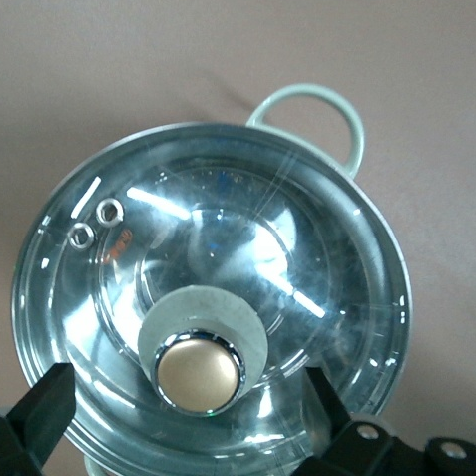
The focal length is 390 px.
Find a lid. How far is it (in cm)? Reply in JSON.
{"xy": [145, 209], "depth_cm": 23.1}
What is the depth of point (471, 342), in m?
0.37
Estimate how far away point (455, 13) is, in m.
0.32
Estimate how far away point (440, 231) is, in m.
0.35
